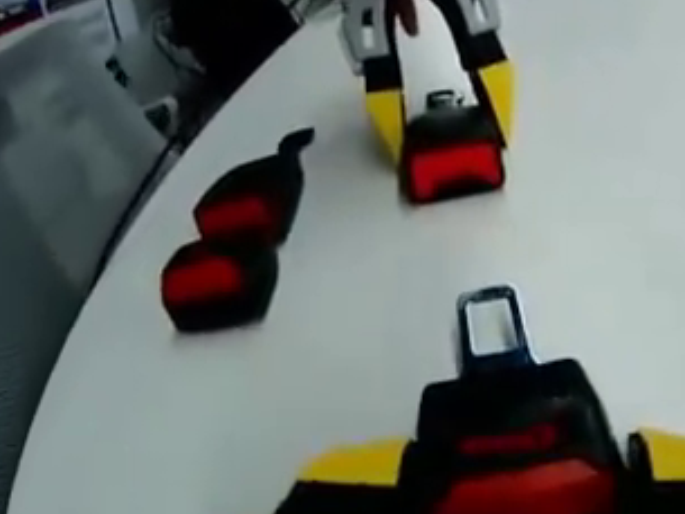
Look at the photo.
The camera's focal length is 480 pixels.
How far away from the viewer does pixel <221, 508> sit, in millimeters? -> 141 millimeters
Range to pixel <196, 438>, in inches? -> 6.6 inches
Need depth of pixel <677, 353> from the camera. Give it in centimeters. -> 12.3 centimeters
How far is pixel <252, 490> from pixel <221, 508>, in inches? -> 0.5 inches
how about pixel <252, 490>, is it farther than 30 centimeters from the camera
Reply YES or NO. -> NO
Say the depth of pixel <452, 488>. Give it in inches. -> 3.8 inches
